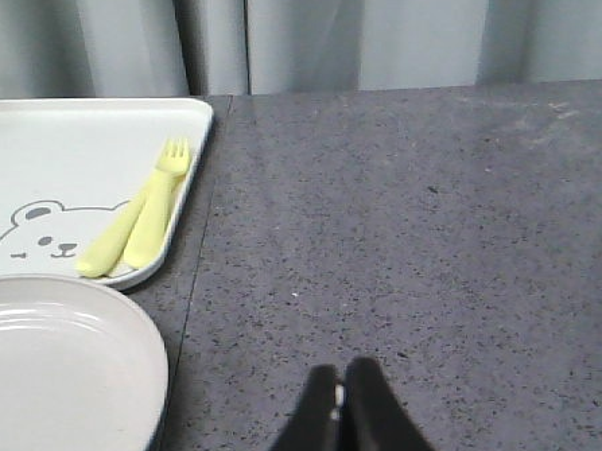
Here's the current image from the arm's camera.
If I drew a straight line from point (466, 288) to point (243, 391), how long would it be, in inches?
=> About 6.0 in.
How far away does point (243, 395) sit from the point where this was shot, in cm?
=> About 34.9 cm.
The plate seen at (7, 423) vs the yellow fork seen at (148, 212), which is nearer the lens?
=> The plate.
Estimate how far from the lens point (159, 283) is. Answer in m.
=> About 0.428 m.
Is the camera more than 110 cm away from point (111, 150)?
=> No.
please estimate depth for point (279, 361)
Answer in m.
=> About 0.365 m.
